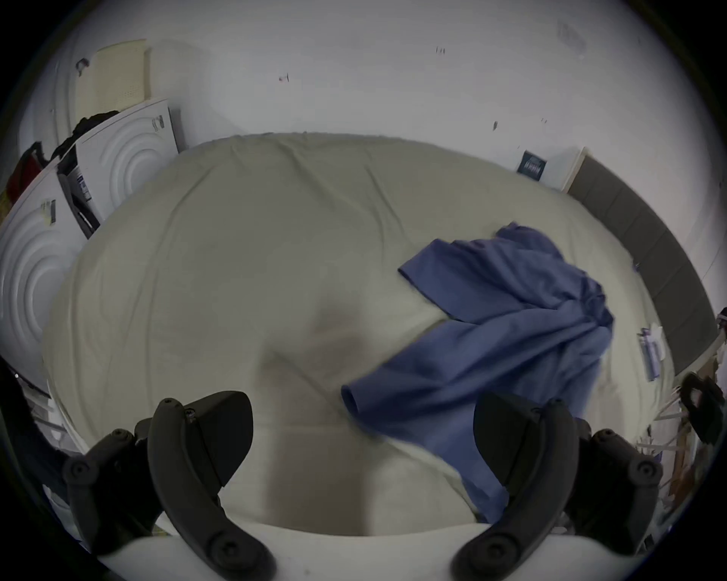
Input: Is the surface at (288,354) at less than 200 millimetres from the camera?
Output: Yes.
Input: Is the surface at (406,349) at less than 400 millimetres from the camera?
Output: Yes.
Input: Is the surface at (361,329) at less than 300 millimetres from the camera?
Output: Yes.
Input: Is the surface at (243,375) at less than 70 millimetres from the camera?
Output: No.
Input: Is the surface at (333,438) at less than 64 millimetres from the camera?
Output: No.
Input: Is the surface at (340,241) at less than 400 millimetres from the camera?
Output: Yes.
